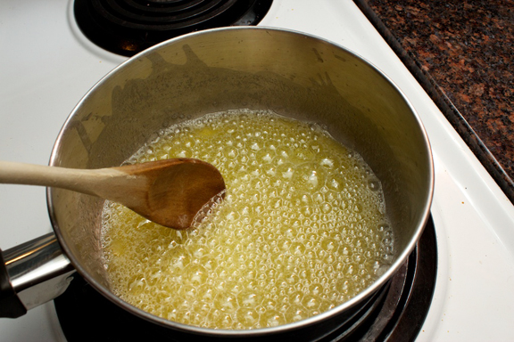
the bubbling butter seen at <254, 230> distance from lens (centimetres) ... 33.3
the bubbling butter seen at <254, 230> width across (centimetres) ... 15.3
